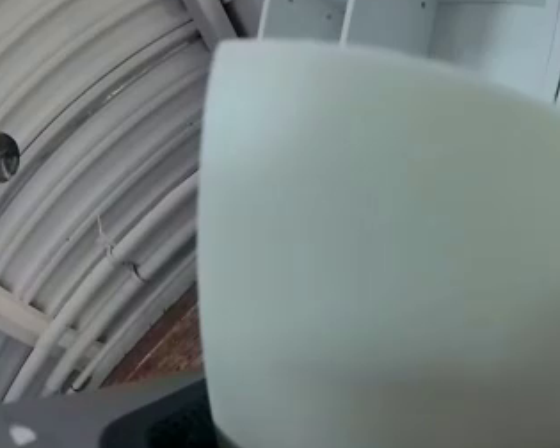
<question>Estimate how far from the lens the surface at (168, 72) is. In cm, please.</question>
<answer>137.2 centimetres</answer>
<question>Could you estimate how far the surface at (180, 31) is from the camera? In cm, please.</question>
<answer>129.2 centimetres</answer>
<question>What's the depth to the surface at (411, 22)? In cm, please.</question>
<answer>40.8 centimetres</answer>
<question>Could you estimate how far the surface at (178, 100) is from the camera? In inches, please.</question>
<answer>57.7 inches</answer>
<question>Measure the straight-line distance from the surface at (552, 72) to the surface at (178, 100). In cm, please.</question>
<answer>164.1 centimetres</answer>
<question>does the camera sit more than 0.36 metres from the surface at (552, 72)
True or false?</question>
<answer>false</answer>
